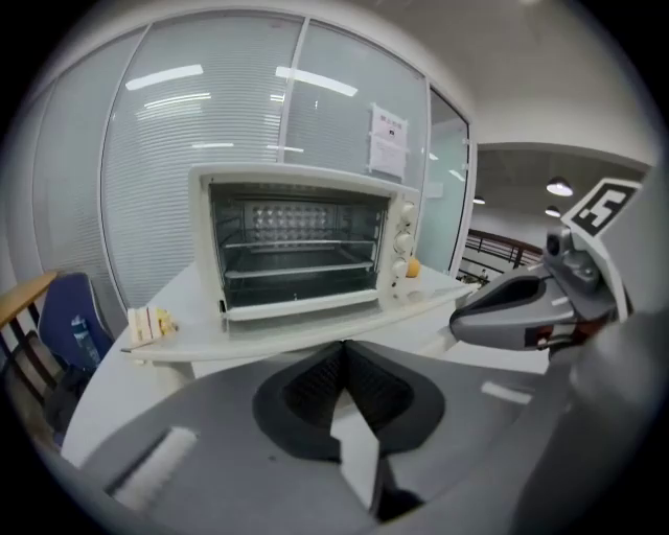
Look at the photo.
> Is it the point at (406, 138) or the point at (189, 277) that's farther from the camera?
The point at (406, 138)
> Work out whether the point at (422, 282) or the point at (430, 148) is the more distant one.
The point at (430, 148)
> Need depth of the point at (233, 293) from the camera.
26.6 centimetres
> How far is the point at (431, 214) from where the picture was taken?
178.4 centimetres
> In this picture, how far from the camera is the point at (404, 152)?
91.4 centimetres
